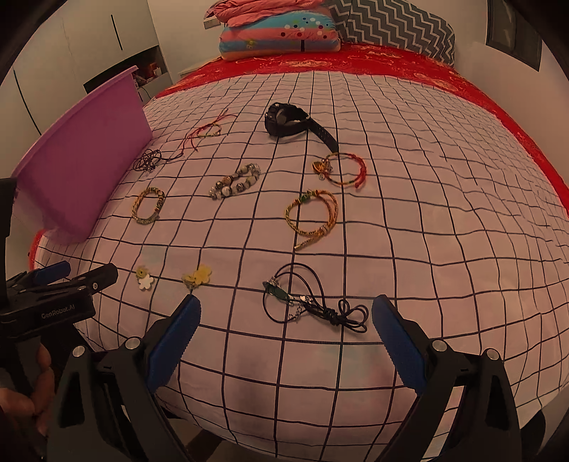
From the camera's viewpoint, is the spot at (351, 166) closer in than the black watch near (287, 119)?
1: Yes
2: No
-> 1
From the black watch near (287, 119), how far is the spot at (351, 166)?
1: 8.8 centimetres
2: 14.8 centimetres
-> 2
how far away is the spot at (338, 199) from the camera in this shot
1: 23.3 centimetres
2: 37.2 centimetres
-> 1
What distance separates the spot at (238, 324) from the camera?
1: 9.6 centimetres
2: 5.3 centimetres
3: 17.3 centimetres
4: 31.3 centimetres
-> 3
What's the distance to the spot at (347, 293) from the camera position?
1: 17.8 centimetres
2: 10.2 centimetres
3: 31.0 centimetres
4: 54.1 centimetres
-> 1
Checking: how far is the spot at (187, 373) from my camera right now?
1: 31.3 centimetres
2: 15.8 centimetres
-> 2
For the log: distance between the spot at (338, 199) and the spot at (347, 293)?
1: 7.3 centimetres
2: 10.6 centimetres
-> 2
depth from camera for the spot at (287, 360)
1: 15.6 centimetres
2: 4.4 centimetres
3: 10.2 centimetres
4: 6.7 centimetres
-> 1
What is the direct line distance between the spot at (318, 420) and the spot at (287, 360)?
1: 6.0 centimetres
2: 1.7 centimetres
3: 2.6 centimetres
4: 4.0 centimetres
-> 1
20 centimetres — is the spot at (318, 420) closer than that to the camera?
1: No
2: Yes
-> 2
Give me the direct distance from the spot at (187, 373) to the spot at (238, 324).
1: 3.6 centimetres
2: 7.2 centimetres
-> 2
